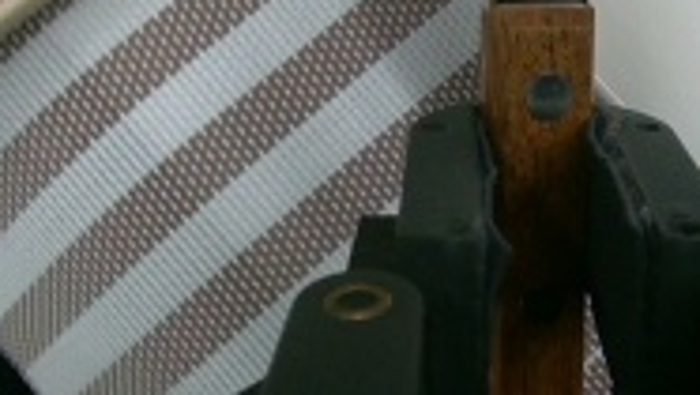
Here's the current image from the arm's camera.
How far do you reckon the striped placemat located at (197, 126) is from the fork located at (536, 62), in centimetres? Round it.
approx. 8cm
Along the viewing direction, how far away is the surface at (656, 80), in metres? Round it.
approx. 0.13m
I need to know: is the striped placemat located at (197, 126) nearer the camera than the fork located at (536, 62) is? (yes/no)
no
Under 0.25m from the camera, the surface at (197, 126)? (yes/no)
yes
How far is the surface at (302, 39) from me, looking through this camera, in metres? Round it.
approx. 0.16m
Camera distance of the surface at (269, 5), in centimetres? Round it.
approx. 16cm
